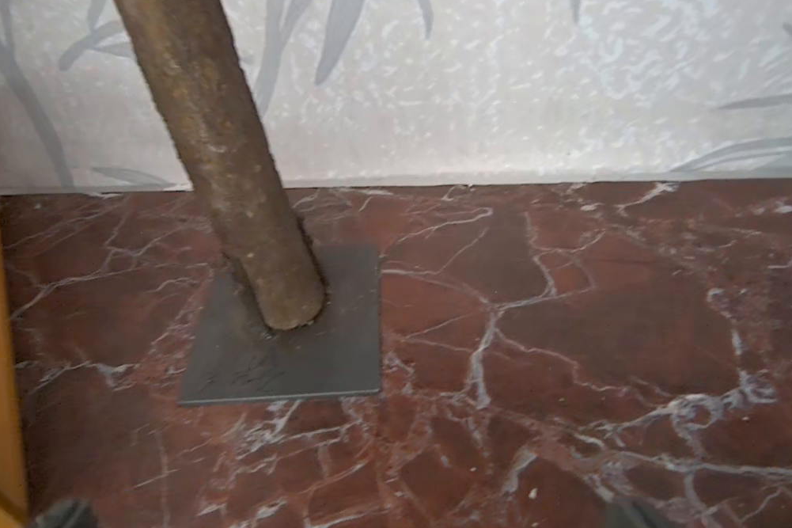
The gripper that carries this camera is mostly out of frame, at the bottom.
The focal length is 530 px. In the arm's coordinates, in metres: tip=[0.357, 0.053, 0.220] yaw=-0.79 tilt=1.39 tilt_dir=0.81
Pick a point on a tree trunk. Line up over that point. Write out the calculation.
Tree trunk: pixel (173, 66)
Going straight down, the gripper lands: below the picture
Offset right in the picture ~ -0.094 m
Offset up in the picture ~ 0.223 m
Picture right, in the arm's axes = (cos(yaw), sin(yaw)) = (cos(-0.79), sin(-0.79)) = (0.704, -0.710)
Picture up, in the arm's axes = (-sin(yaw), cos(yaw)) = (0.710, 0.704)
Move = offset right * picture right + offset up * picture up = -0.094 * (0.704, -0.710) + 0.223 * (0.710, 0.704) = (0.092, 0.224) m
Target = tip + move = (0.357, 0.053) + (0.092, 0.224) = (0.449, 0.277) m
Length of the move = sqrt(0.092**2 + 0.224**2) = 0.242 m
Lined up already (within 0.02 m)? 0.242 >= 0.02, so no
